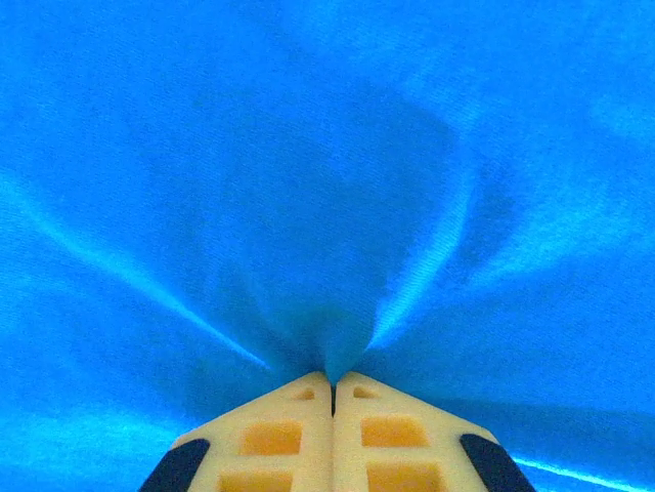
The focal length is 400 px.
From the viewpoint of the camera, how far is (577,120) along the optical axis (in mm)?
73

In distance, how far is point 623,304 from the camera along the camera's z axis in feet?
0.263

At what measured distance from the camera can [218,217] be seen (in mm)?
82

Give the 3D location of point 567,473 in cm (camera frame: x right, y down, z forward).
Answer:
(5.5, 5.2, 9.2)

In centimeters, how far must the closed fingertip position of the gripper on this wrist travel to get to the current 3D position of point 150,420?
4.5

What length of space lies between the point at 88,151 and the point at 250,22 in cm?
4.1

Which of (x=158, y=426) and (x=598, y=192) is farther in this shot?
(x=158, y=426)

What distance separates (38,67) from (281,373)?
0.255 ft

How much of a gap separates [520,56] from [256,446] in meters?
0.082

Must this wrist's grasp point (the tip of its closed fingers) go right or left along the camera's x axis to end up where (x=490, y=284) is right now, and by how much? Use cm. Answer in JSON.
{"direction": "right", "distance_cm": 3.1}

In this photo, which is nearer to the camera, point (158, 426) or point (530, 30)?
point (530, 30)

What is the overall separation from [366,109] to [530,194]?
0.115 ft

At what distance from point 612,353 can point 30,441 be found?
13.6 centimetres

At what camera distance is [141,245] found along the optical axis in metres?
0.084

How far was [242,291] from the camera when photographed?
3.35 inches

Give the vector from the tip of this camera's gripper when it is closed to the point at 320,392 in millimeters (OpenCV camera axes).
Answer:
(-3, -6, -14)

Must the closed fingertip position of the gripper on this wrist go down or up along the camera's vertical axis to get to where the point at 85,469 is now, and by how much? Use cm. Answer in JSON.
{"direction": "down", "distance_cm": 2.2}

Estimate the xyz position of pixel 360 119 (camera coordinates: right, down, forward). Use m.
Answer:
(0.006, -0.024, 0.076)

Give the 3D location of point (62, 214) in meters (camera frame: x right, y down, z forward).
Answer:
(-0.056, -0.006, 0.084)

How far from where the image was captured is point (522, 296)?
81 millimetres

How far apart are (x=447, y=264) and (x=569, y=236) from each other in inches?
0.94

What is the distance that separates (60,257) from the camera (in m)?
0.088

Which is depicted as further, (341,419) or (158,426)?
(158,426)

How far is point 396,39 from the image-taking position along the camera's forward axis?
71 millimetres

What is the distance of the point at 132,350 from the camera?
9.2 centimetres
